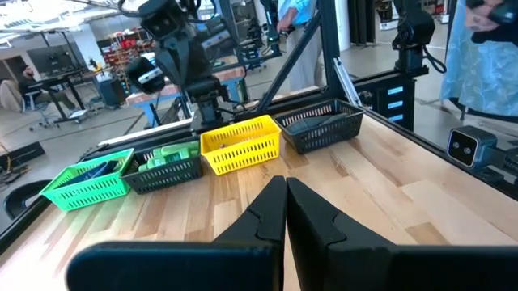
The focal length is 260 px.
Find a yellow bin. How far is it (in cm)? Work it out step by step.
Pixel: (241, 145)
Opposite edges: (204, 156), (280, 133)
Apparent size = √((280 - 204)² + (156 - 133)²) = 79 px
True size ≈ 14.5 cm
Distance = focal length × true size / apparent size = 260 × 14.5 / 79 = 47.7 cm
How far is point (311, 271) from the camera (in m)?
0.071
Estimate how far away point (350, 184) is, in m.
0.396
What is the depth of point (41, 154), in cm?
375.3
